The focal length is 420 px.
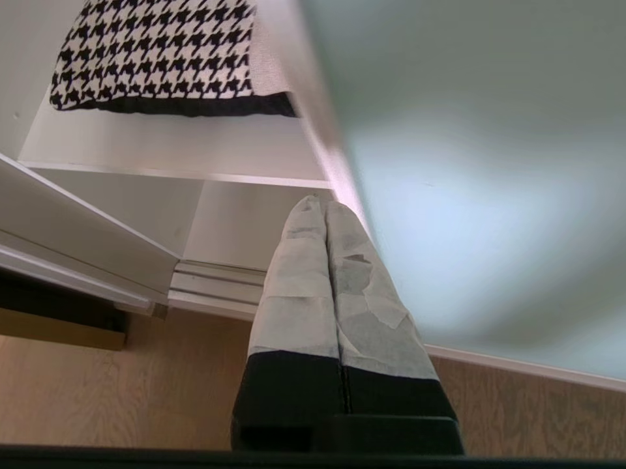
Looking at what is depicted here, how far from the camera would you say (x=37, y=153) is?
0.538m

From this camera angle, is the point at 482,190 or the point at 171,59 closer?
the point at 482,190

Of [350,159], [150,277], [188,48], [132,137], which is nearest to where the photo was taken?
[350,159]

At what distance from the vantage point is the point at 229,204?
99.7 centimetres

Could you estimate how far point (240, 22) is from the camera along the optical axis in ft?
1.230

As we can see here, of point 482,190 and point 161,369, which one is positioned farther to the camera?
point 161,369

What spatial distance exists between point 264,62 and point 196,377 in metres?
0.784

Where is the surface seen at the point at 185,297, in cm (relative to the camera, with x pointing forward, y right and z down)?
(94.1, -29.2, 14.4)

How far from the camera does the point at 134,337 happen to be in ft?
3.315

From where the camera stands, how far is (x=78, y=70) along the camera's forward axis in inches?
17.33

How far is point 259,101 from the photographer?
0.408 metres

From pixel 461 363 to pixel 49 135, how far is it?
32.34 inches

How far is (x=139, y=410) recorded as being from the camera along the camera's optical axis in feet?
3.102

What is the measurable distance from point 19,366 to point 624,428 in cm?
136.1

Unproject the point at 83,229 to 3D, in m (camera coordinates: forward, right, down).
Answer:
(0.699, -0.399, -0.008)

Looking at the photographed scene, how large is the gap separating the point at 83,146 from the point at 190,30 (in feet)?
0.769

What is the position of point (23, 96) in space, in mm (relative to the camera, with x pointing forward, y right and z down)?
(541, -395, -189)

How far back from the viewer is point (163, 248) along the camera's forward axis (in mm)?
893

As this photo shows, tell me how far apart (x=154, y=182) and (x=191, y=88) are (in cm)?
47.3

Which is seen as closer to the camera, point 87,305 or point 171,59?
point 171,59

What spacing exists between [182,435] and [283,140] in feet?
2.480

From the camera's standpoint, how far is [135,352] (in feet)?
3.269

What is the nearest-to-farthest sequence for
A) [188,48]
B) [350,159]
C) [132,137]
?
[350,159], [188,48], [132,137]
